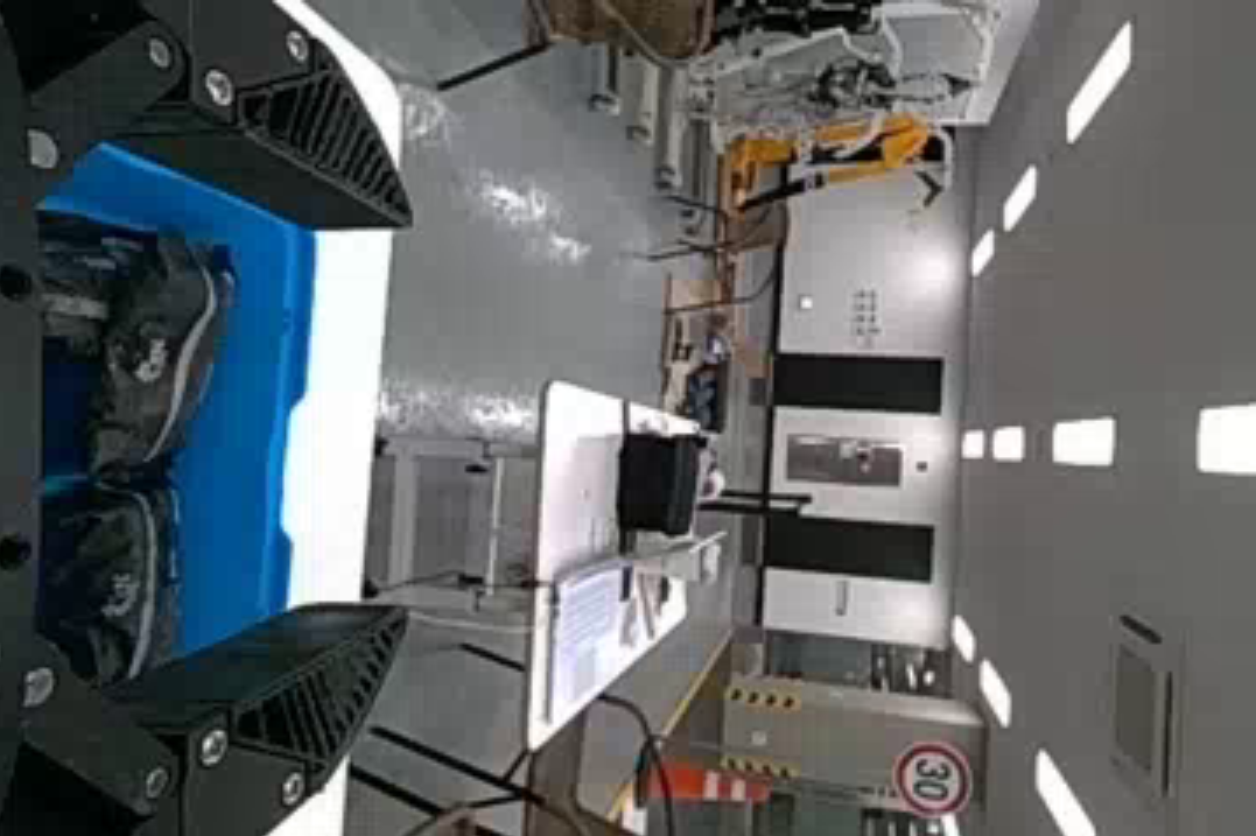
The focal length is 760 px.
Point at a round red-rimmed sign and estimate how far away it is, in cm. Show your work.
Location: (928, 778)
Opposite edges: (893, 780), (970, 780)
Size in the image = 970 - 893 = 77 px
Physical size ≈ 45.9 cm
Distance from the camera = focal length × physical size / size in the image = 760 × 45.9 / 77 = 453.0 cm
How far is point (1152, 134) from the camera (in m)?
4.228
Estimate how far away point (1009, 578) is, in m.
6.964
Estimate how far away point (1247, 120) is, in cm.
319.3
